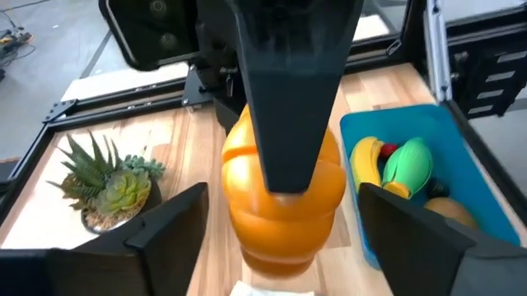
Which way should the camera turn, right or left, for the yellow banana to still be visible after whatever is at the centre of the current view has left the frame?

right

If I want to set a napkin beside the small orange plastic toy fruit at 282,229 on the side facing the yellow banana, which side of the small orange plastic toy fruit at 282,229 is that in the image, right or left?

right

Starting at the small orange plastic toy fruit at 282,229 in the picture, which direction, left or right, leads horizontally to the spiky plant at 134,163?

left

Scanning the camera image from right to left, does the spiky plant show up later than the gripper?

yes

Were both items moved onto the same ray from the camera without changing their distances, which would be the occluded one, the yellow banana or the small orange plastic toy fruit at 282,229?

the yellow banana

